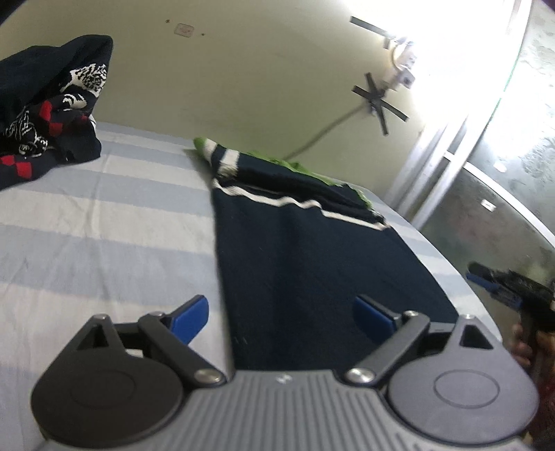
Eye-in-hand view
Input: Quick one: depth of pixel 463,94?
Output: 24.5in.
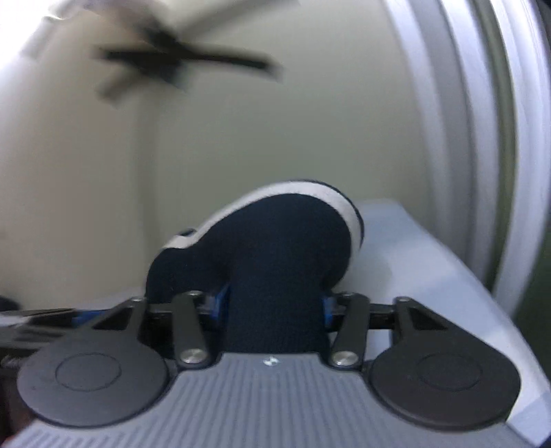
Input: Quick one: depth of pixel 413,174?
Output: 12.2in.
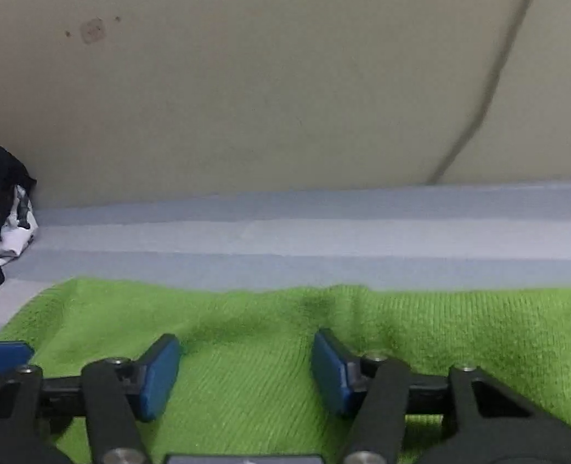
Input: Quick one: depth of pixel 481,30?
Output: 11.1in.
